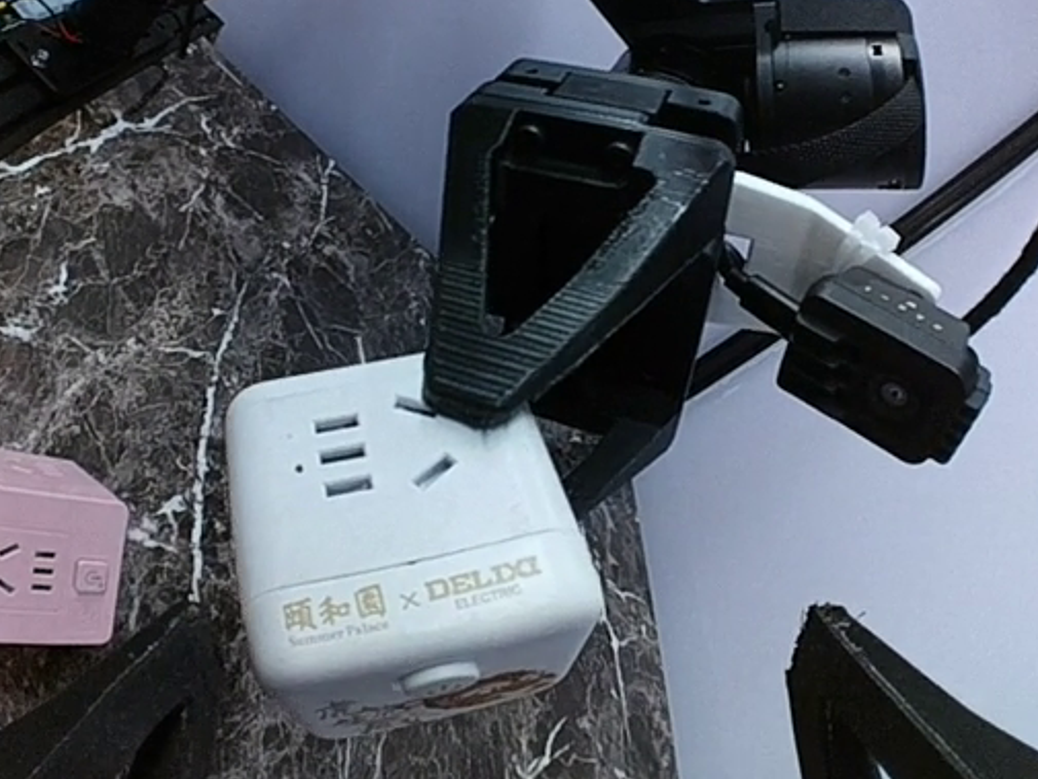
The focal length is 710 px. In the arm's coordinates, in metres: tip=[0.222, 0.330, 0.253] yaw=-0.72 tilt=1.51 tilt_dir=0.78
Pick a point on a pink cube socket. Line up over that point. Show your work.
Pink cube socket: at (35, 529)
Spot straight below the gripper: (469, 669)
Error right in the image ≈ -0.047 m
Error up in the image ≈ 0.073 m
Image right, in the arm's axes = (cos(yaw), sin(yaw)) = (cos(-0.72), sin(-0.72)) = (0.752, -0.659)
Image up, in the arm's axes = (-sin(yaw), cos(yaw)) = (0.659, 0.752)
Move = error right × image right + error up × image up = -0.047 × (0.752, -0.659) + 0.073 × (0.659, 0.752) = (0.013, 0.086) m
Target = tip + move = (0.222, 0.330) + (0.013, 0.086) = (0.235, 0.416) m
Distance to move = √(0.013² + 0.086²) = 0.087 m
Lined up to begin with (within 0.02 m)? 0.087 ≥ 0.02, so no
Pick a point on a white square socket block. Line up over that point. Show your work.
White square socket block: at (418, 580)
Spot straight below the gripper: (469, 669)
Error right in the image ≈ -0.012 m
Error up in the image ≈ 0.011 m
Image right, in the arm's axes = (cos(yaw), sin(yaw)) = (cos(-0.72), sin(-0.72)) = (0.752, -0.659)
Image up, in the arm's axes = (-sin(yaw), cos(yaw)) = (0.659, 0.752)
Move = error right × image right + error up × image up = -0.012 × (0.752, -0.659) + 0.011 × (0.659, 0.752) = (-0.002, 0.016) m
Target = tip + move = (0.222, 0.330) + (-0.002, 0.016) = (0.220, 0.346) m
Distance to move = √((-0.002)² + 0.016²) = 0.016 m
Lined up to begin with (within 0.02 m)? 0.016 < 0.02, so yes
